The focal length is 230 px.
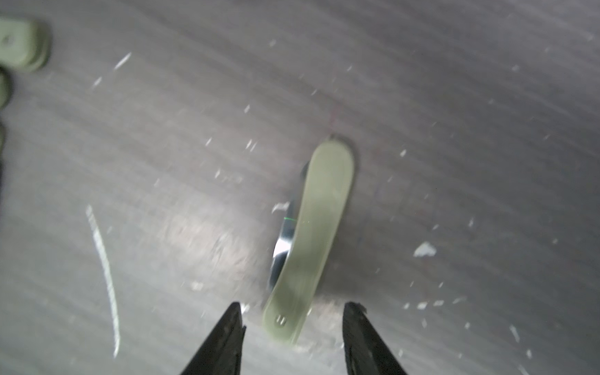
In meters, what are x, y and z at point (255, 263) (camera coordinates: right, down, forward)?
(-0.024, 0.038, 0.124)

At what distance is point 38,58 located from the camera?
117 mm

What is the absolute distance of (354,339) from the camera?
0.07 m

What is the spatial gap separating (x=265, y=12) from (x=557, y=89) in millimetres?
150

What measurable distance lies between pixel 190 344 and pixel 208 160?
0.09 metres

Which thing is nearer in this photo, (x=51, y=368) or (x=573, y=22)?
(x=573, y=22)

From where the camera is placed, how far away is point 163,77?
118mm

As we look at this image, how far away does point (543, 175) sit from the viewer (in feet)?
0.38

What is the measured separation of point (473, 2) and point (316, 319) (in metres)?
0.17

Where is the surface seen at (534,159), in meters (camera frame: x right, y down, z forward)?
(0.118, -0.013, 0.117)

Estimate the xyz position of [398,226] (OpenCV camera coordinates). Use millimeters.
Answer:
(51, 19, 121)

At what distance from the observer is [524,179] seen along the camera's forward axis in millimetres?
118

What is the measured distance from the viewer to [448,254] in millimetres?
121

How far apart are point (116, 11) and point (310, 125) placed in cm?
11.4

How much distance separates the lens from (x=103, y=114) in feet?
0.39

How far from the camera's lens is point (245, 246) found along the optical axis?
12.3cm

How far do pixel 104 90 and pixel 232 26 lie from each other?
74 mm

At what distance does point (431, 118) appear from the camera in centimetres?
11.6

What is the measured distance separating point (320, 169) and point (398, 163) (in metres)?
0.04
